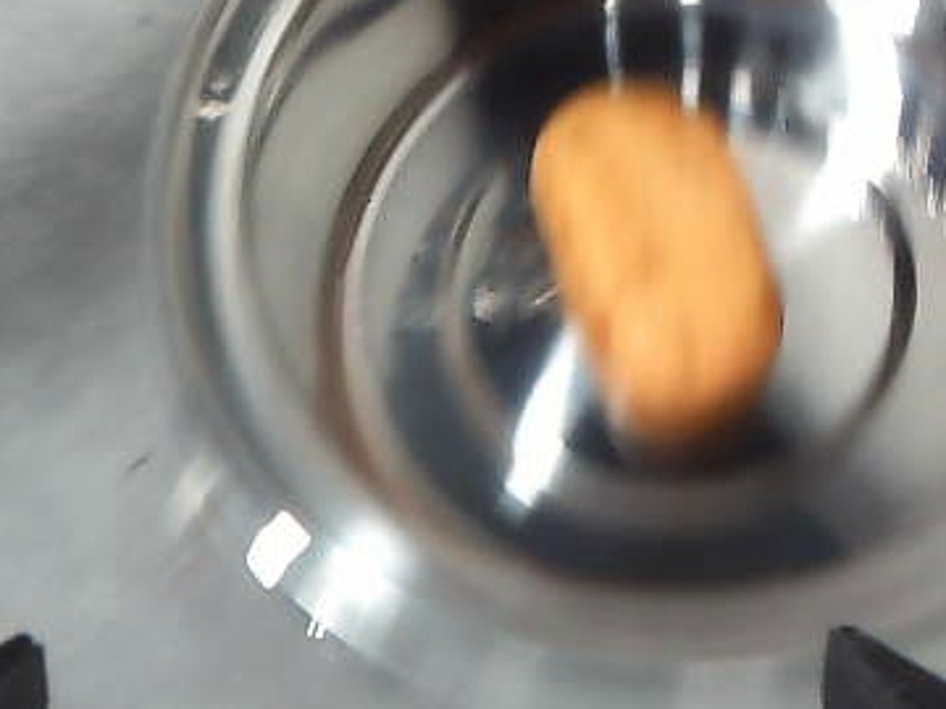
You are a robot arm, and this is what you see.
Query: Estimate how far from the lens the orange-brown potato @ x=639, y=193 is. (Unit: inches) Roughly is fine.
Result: 11 in
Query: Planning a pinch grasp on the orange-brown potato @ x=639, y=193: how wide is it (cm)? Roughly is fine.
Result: 5 cm
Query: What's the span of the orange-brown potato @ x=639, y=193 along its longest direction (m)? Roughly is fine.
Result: 0.09 m
